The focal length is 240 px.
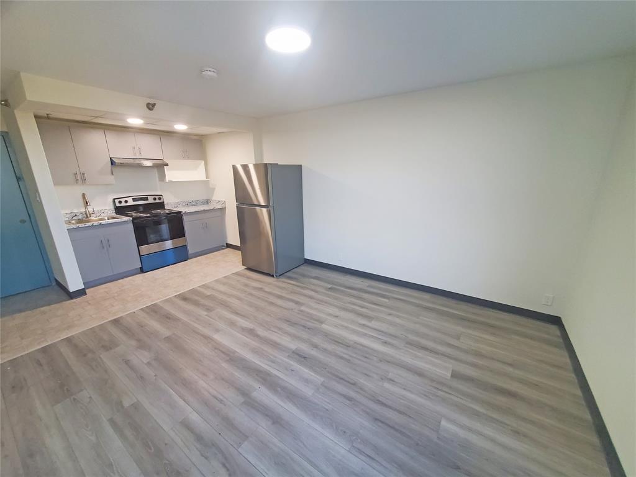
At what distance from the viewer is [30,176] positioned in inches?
112

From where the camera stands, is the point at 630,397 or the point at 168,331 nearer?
the point at 630,397

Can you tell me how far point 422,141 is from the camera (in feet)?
9.35

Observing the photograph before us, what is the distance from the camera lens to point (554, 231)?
236 cm

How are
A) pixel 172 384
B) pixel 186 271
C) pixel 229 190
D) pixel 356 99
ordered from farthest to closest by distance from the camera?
pixel 229 190 > pixel 186 271 > pixel 356 99 > pixel 172 384

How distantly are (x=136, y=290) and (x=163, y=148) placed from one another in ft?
8.34

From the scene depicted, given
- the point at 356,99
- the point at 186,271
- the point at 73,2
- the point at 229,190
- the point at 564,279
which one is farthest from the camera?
the point at 229,190

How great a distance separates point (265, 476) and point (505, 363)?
6.66 feet

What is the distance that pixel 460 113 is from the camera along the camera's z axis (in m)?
2.59

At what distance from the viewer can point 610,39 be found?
65.5 inches

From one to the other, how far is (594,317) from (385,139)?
2567 millimetres

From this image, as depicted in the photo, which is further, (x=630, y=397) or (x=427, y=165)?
(x=427, y=165)

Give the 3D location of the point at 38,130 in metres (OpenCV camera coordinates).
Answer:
(-3.44, -1.33, 2.98)

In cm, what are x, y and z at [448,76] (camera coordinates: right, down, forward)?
(125, -156, 233)

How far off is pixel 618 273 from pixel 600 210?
2.42ft

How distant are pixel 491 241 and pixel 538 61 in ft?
5.39

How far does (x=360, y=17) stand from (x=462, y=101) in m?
1.72

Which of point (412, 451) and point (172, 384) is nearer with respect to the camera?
point (412, 451)

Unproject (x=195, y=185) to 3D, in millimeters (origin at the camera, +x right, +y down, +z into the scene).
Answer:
(-2590, -1127, 5137)

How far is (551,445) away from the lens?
1441 millimetres

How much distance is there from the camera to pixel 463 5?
4.32 ft

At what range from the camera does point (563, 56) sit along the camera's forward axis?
6.31 ft

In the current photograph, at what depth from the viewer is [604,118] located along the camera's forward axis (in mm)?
2029
